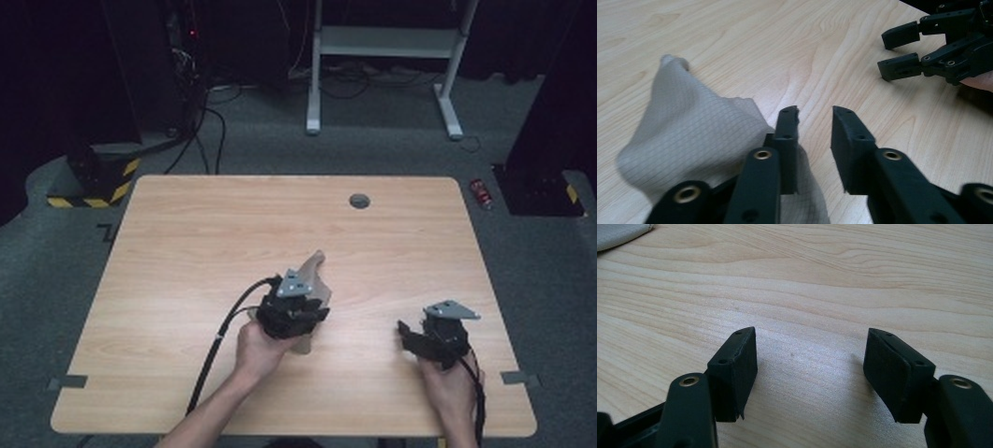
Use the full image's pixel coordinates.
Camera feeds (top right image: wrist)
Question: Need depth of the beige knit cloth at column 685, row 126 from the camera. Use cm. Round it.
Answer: 13 cm.

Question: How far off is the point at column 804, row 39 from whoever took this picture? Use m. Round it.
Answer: 0.26 m.

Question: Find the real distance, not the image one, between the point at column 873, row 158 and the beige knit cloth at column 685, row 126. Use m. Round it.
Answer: 0.11 m.

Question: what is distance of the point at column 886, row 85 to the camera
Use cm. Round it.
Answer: 23 cm.

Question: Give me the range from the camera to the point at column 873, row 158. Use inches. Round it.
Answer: 3 in.

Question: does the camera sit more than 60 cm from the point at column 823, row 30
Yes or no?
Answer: No.

